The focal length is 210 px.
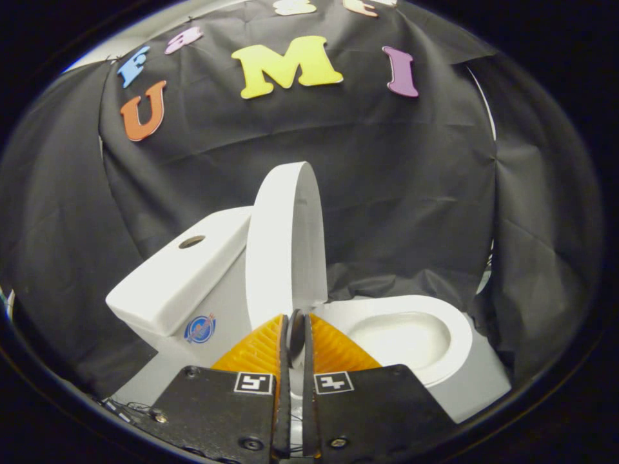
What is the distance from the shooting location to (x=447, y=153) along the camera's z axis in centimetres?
71.5

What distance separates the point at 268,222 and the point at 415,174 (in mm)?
871

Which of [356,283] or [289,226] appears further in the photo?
[356,283]

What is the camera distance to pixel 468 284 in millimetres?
867

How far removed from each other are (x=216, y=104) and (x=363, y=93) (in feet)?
2.087

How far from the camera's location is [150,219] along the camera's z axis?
0.963 meters

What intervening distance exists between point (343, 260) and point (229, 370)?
101.0 centimetres

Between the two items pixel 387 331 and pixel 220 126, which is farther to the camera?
pixel 220 126

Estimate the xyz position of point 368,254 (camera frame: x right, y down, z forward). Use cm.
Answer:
(29.8, 12.7, 101.3)

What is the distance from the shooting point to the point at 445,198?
0.814 m

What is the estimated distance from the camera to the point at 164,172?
0.841m

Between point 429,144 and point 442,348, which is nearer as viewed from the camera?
point 442,348

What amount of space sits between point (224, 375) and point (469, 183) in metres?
1.092

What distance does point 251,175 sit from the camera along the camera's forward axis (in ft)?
2.806

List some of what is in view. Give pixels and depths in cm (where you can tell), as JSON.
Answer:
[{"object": "bowl", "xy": [405, 336], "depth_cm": 41.7}, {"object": "tank", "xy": [176, 276]}, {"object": "lid", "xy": [282, 248], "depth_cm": 15.3}]

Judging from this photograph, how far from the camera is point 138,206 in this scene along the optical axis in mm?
918

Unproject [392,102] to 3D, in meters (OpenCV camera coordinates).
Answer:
(0.363, -0.635, 0.659)

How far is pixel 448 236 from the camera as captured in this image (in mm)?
871
